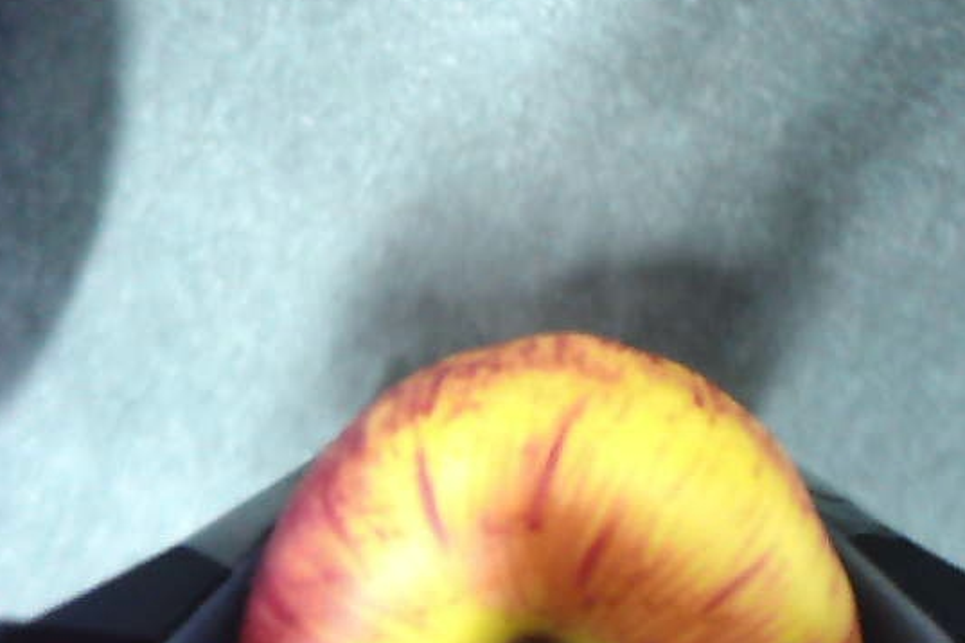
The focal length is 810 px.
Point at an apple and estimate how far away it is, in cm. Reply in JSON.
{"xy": [552, 534], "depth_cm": 7.5}
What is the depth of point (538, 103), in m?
0.133
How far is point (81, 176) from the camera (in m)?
0.134
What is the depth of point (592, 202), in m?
0.135
